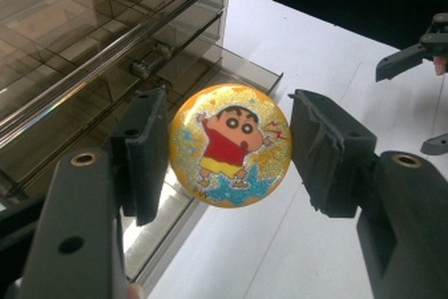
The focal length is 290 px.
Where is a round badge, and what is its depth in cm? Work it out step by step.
Position in the image: (230, 140)
Endpoints: (229, 84), (229, 206)
Span in pixels = 206 - 84 = 122 px
True span ~ 4.1 cm
Distance from the camera = focal length * true span / span in pixels = 290 * 4.1 / 122 = 9.7 cm
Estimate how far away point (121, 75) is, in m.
0.182
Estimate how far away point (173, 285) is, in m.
0.191
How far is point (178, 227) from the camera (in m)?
0.201
